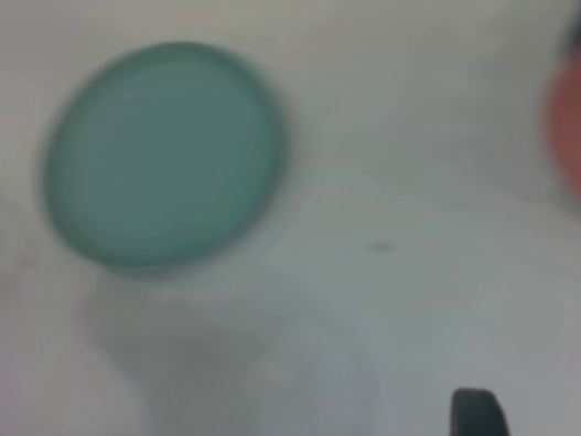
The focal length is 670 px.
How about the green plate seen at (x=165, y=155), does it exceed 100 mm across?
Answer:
yep
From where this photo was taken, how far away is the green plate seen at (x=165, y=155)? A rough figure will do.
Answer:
54 cm
